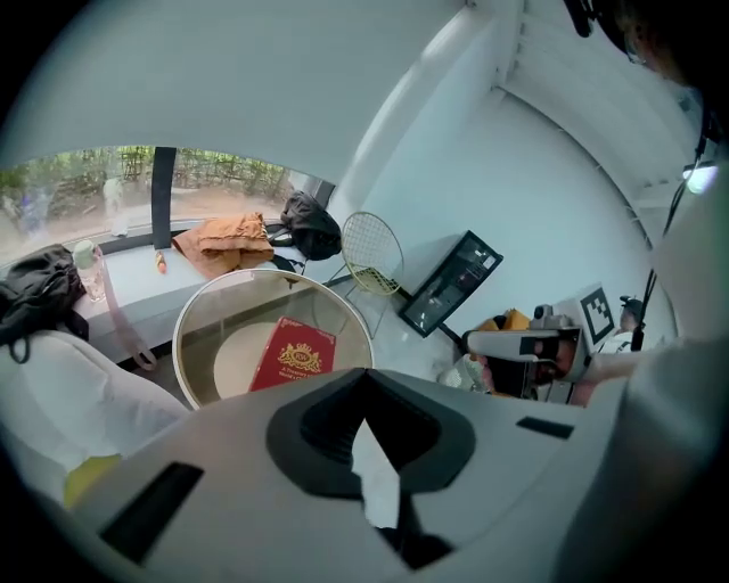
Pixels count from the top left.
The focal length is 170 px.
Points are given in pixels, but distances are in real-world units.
distance from point (471, 304) to point (286, 336) is roughly 194.5 cm
The camera is separated from point (471, 304) by 175.2 cm.
In camera coordinates, point (267, 140) has a depth of 48.6 cm.
The range from the camera to point (318, 320) is 77.2 cm.
The distance from the camera to point (452, 301) is 148.8 cm.
Point (260, 355) lies at roughly 60.0 cm from the camera.
Looking at point (286, 336) and point (489, 322), the one further back is point (489, 322).
